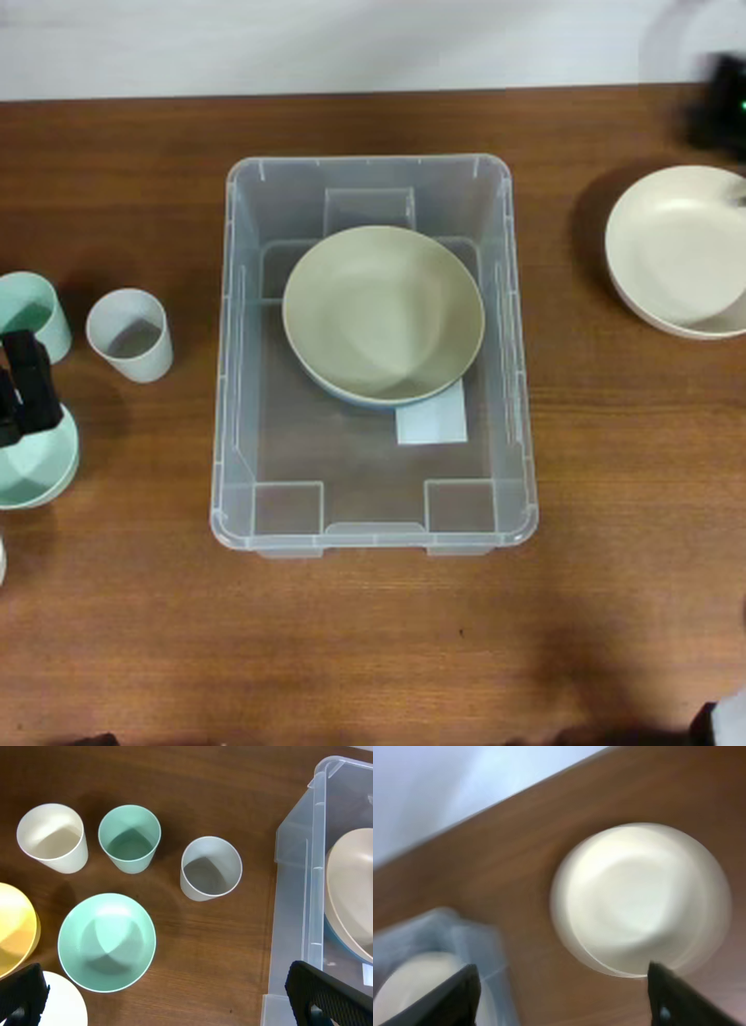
The side-to-side move that centers the gripper on the mint bowl at 107,940 is 0.09 m left.
The gripper's remaining advance to be level with the mint bowl at 107,940 is 0.21 m.
Distance from the fingertips to the white cup at 53,838: 0.33 m.
Aligning the claw with the white bowl at 68,1002 in the gripper's own frame takes 0.13 m left and 0.20 m down.
